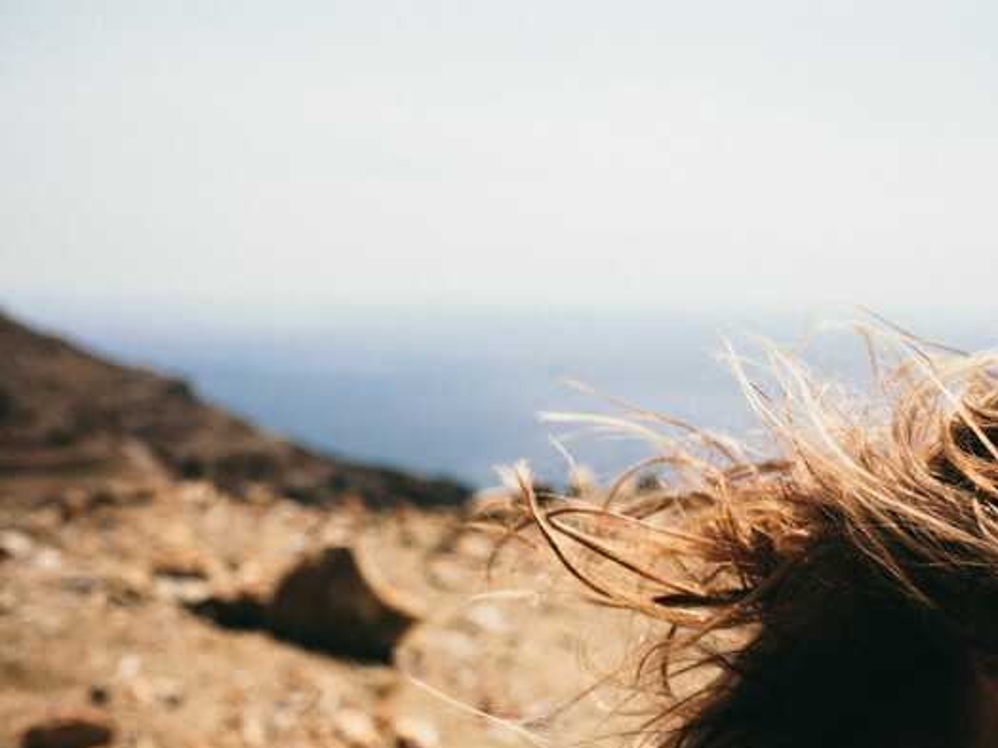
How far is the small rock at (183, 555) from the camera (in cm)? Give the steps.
Endpoints: (151, 561), (207, 561)
Actual size ≈ 28.8 cm
Apparent size = 207 - 151 = 56 px
Focal length ≈ 730 px
Depth = focal length × actual size / apparent size = 730 × 28.8 / 56 = 375.4 cm
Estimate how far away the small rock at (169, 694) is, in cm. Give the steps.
Endpoints: (155, 692), (185, 692)
Actual size ≈ 11.4 cm
Apparent size = 185 - 155 = 30 px
Depth = focal length × actual size / apparent size = 730 × 11.4 / 30 = 277.4 cm
